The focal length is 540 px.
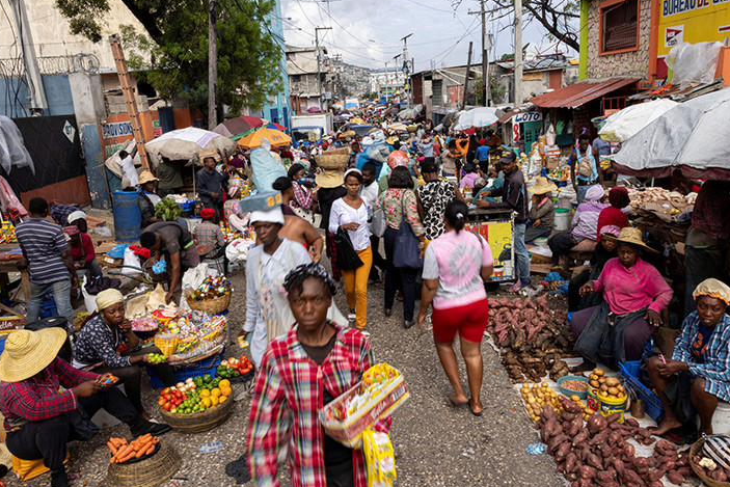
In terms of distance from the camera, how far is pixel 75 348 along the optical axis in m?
4.81

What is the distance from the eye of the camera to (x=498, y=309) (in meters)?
6.97

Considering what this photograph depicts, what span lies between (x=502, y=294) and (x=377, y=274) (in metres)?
1.98

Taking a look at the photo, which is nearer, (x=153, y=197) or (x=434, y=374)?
(x=434, y=374)

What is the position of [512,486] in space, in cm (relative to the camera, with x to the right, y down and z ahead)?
(110, 181, 400)

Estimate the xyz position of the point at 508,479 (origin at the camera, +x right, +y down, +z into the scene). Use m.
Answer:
(1.09, 1.79, 4.09)

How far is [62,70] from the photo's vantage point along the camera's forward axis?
24.1 meters

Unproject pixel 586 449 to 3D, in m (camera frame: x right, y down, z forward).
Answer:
(1.70, 1.58, 4.17)

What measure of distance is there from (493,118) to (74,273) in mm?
18099

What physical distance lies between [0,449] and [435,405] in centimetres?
395

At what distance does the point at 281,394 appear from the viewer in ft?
8.18

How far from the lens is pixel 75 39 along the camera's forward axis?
26.9m

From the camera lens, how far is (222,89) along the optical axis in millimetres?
19017

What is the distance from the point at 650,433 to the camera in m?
4.46

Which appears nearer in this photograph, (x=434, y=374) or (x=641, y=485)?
(x=641, y=485)

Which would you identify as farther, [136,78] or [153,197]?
[136,78]

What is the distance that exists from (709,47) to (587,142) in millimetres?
2890

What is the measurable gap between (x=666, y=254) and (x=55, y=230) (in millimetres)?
7446

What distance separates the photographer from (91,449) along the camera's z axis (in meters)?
4.75

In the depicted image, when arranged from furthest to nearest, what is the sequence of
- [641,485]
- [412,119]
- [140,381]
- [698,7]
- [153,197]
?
[412,119], [698,7], [153,197], [140,381], [641,485]

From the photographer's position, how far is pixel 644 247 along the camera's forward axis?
5.25 meters

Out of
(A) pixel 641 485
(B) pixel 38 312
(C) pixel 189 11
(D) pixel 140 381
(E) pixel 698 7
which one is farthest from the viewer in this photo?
(C) pixel 189 11

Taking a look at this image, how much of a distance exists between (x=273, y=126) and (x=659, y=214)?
559 inches
